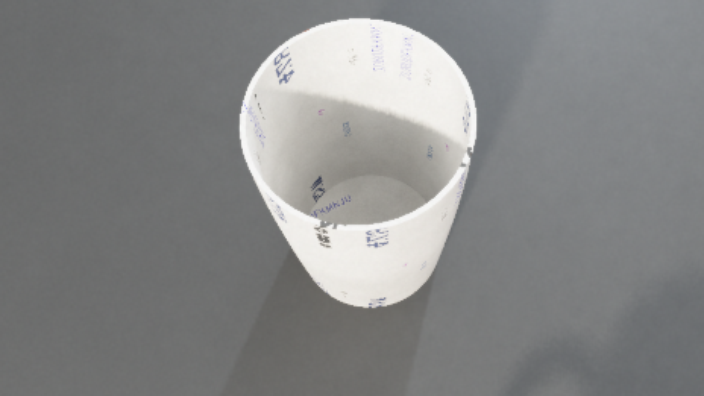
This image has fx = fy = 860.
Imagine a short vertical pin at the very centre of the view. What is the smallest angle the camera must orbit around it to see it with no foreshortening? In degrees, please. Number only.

68

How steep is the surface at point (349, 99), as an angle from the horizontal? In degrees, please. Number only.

87

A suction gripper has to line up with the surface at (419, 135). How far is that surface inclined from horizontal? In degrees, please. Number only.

86

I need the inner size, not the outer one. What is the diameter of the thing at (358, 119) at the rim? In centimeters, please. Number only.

6.8

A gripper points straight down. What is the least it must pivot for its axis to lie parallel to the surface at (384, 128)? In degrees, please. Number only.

4

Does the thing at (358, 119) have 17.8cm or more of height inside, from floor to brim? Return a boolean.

False

